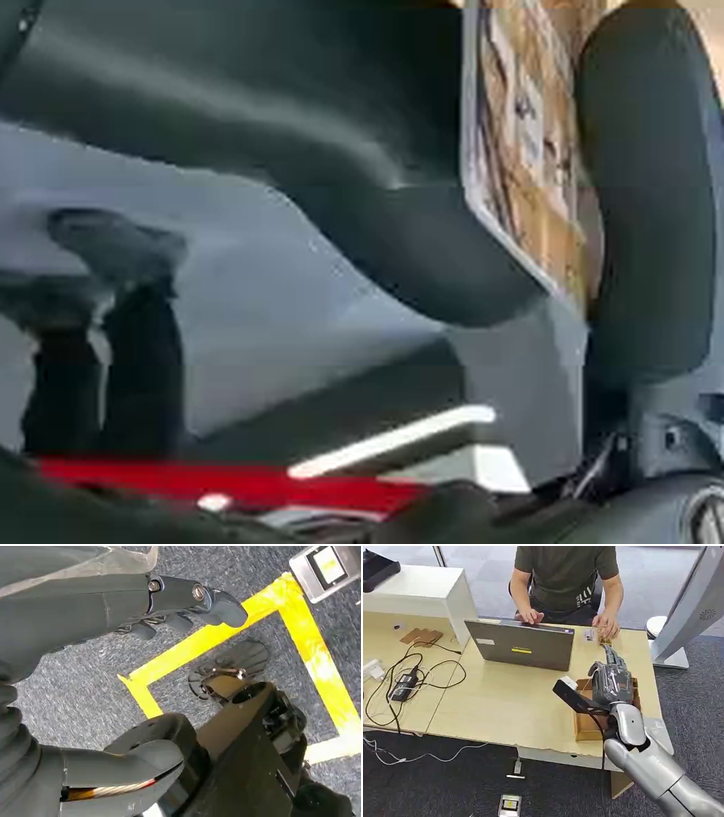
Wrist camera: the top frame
The spot at (138, 353) appears at a camera distance of 2.58 metres.
The depth of the spot at (357, 364) is 3.74 metres.
Between the spot at (327, 316) and the spot at (235, 260), the one lying at greater depth is the spot at (327, 316).
